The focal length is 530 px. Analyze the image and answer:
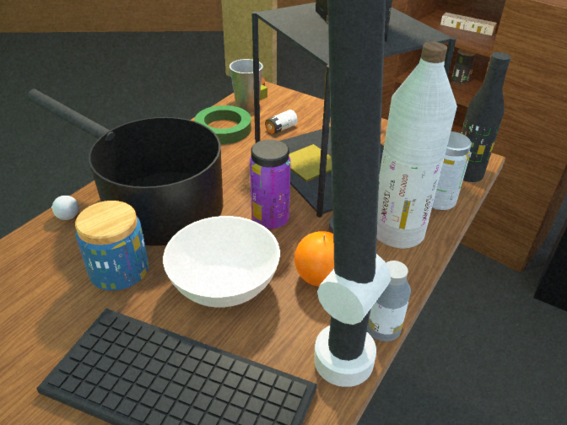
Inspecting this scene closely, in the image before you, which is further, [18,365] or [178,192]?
[178,192]

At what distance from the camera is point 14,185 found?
2.497m

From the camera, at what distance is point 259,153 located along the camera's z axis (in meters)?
0.783

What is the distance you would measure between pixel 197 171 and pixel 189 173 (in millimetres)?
20

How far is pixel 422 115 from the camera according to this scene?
68.3 centimetres

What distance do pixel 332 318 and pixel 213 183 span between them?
31.7 centimetres

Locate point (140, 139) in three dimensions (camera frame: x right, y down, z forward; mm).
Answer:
(-245, -125, 917)

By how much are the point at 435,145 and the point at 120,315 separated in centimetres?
47.9

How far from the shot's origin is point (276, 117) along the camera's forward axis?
3.524 ft

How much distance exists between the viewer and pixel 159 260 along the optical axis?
80.5 centimetres

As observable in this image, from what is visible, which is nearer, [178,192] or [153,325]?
[153,325]

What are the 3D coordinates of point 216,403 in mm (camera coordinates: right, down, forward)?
(-76, 218, 606)

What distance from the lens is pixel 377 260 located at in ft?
1.878

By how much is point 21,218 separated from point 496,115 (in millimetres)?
2076

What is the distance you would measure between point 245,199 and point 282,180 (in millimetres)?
139

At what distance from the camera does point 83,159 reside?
8.755ft

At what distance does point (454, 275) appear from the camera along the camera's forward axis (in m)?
2.087

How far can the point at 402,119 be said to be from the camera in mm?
701

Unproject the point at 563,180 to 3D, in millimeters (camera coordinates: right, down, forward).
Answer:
(983, -111, 1836)

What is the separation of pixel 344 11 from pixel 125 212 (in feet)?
1.488
